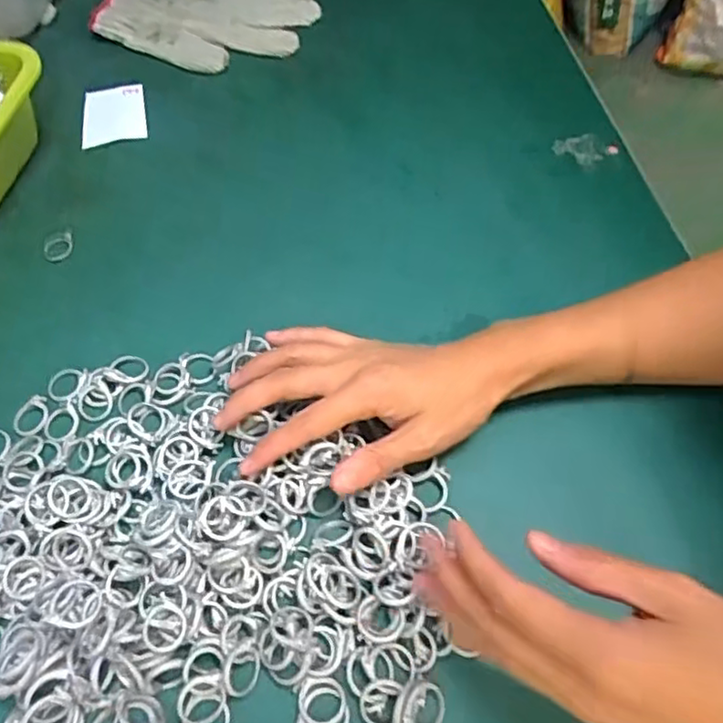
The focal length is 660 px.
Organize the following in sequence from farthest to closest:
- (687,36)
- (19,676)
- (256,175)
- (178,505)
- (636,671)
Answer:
(687,36) > (256,175) > (178,505) > (19,676) > (636,671)

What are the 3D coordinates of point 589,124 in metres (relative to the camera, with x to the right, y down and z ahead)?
(0.172, -0.180, 0.504)

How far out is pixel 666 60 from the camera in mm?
1671

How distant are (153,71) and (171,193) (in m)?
0.156

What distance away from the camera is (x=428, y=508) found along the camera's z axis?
0.357 m

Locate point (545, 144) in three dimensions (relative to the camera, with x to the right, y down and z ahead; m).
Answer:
(0.138, -0.163, 0.499)

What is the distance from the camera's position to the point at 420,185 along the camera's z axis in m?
0.490

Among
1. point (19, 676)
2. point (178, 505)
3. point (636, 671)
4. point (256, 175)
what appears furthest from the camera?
point (256, 175)

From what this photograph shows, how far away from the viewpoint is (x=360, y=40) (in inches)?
23.17

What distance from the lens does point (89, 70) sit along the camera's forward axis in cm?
57.4

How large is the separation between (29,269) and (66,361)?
9.0 centimetres

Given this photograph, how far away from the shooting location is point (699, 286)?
0.366m

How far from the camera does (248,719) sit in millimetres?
305

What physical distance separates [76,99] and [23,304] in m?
0.220

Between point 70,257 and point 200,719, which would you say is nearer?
point 200,719

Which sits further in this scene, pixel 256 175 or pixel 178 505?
pixel 256 175

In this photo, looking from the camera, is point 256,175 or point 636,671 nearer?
point 636,671

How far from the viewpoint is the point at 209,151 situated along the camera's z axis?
51.4cm

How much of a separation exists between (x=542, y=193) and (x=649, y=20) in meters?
1.574

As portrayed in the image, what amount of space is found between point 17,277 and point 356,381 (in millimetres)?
267

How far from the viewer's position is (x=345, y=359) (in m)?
0.366

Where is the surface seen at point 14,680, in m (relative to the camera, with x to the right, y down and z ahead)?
(-0.158, 0.145, 0.293)
